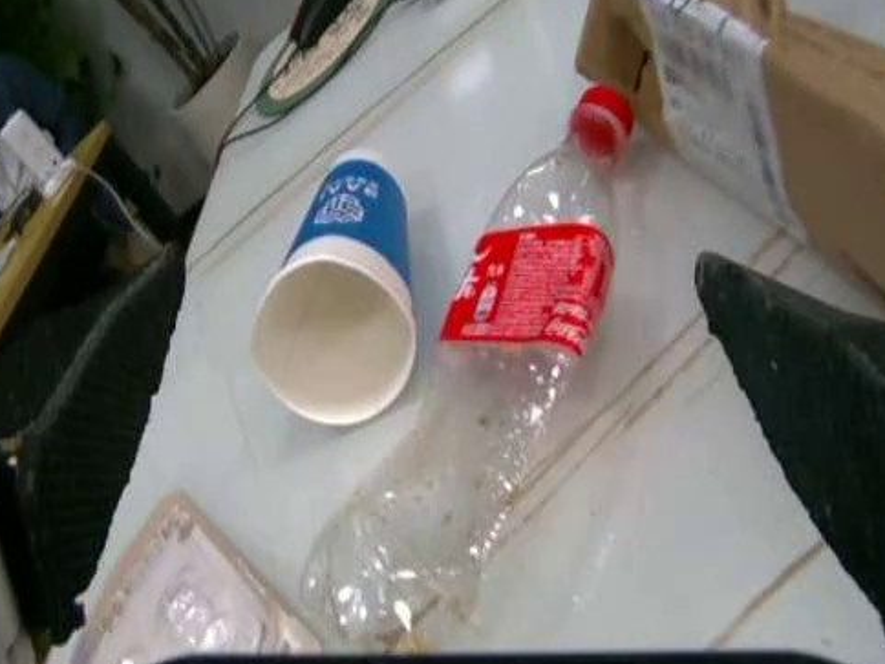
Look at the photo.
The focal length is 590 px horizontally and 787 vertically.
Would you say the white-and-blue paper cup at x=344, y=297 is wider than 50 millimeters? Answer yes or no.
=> yes
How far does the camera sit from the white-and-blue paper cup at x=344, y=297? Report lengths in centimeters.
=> approx. 32.8 centimeters
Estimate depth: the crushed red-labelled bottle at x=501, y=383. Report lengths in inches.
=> approx. 9.7 inches
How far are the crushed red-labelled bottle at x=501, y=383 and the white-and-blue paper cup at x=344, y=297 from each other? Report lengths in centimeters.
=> approx. 10.9 centimeters
